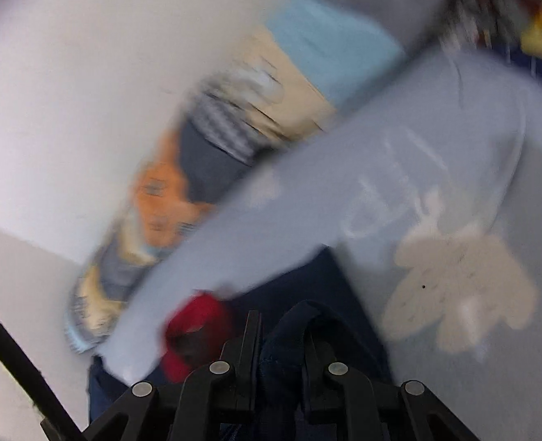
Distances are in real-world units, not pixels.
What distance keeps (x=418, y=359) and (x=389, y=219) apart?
0.415ft

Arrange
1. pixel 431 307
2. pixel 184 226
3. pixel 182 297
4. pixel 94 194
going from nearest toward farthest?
pixel 431 307, pixel 182 297, pixel 184 226, pixel 94 194

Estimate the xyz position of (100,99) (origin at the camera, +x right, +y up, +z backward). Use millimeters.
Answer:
(-630, 482, -712)

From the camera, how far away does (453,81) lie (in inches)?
8.50

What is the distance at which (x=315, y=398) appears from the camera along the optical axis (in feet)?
0.209

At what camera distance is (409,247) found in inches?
7.53

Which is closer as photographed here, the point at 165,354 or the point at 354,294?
the point at 354,294

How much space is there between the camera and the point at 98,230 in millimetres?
1092

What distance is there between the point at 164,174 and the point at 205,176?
0.124 meters

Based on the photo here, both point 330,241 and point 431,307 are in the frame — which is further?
point 330,241

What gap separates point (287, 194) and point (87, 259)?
1.404 meters

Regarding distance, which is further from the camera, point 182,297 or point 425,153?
point 182,297

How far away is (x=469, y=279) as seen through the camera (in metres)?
0.143

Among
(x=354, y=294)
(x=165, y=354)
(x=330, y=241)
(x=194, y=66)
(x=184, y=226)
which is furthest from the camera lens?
(x=194, y=66)

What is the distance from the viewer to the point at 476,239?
0.493ft

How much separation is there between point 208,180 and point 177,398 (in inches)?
15.13

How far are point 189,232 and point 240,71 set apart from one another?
0.330m

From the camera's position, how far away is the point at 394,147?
24.6 cm

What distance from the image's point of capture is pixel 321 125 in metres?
0.358

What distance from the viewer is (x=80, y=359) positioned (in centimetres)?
82.2

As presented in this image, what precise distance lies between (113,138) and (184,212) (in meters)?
0.675

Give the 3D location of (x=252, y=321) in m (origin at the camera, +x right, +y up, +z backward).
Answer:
(-0.009, -0.047, -0.111)

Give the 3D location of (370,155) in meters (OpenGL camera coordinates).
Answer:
(0.112, 0.076, -0.266)
